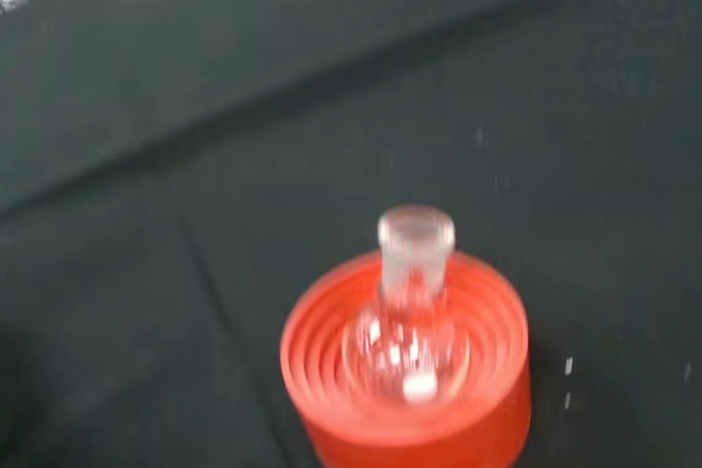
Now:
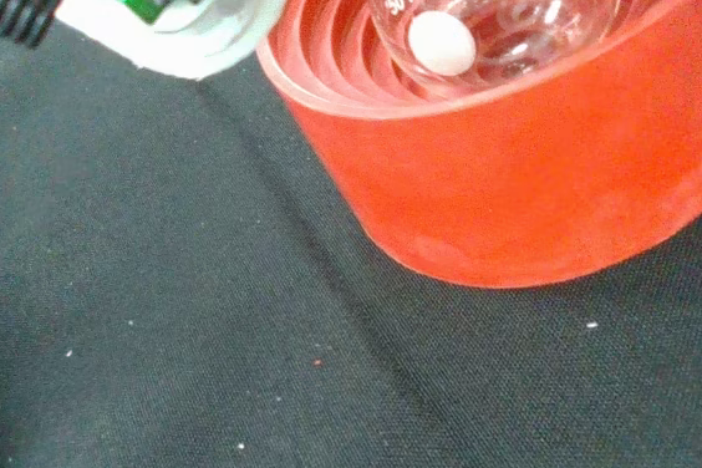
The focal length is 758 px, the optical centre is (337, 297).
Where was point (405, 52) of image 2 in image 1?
[356, 379]
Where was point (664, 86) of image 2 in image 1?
[466, 444]
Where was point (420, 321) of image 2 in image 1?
out of view
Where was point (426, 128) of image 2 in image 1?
[360, 444]
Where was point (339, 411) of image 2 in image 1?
out of view
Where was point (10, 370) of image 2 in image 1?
out of view
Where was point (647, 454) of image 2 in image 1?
out of view
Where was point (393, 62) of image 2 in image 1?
[349, 373]
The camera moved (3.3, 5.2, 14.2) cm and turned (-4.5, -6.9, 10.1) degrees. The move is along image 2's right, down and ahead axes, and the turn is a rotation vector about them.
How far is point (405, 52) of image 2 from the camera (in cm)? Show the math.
Match in image 1: (356, 379)
Lens distortion: small
With the camera's turn undone = (356, 379) rotated by (4.5, 6.9, -10.1) degrees = (456, 307)
Shift in y = 307 − 52 = 255 px
Pixels from centre = 307 − 297 = 10 px
Depth = (focal length × move down − pixels from centre × move ahead) ÷ shift = (758 × 5.2 − 10 × 14.2) ÷ 255 = (3941.6 − 142) ÷ 255 = 3799.6 ÷ 255 = 14.9 cm
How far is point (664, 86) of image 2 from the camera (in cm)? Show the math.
Match in image 1: (466, 444)
Lens distortion: small
With the camera's turn undone = (466, 444) rotated by (4.5, 6.9, -10.1) degrees = (579, 353)
Shift in y = 353 − 86 = 267 px
Pixels from centre = 353 − 297 = 56 px
Depth = (focal length × move down − pixels from centre × move ahead) ÷ shift = (758 × 5.2 − 56 × 14.2) ÷ 267 = (3941.6 − 795.2) ÷ 267 = 3146.4 ÷ 267 = 11.8 cm
